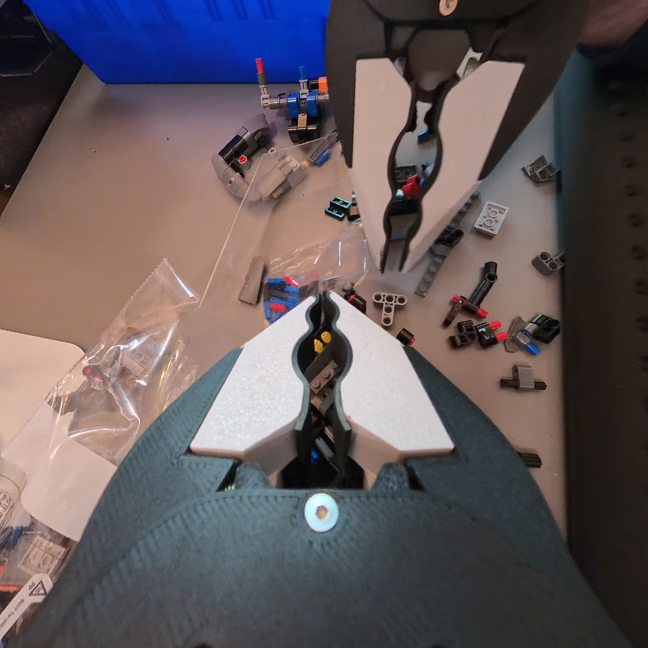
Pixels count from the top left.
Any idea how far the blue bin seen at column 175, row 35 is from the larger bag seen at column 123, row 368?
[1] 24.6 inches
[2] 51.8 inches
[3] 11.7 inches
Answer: 3
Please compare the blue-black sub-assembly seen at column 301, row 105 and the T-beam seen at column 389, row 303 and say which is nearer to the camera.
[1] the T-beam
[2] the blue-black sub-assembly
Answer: 1
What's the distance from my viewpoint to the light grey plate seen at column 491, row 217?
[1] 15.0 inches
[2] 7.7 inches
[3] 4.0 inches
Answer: 2
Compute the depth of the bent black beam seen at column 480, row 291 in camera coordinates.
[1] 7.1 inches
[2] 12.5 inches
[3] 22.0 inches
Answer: 1
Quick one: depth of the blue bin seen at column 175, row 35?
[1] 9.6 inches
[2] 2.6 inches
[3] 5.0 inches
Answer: 1
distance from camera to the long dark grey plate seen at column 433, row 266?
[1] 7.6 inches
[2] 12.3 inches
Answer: 1
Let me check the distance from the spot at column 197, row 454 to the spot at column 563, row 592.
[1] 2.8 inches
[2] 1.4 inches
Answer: 1
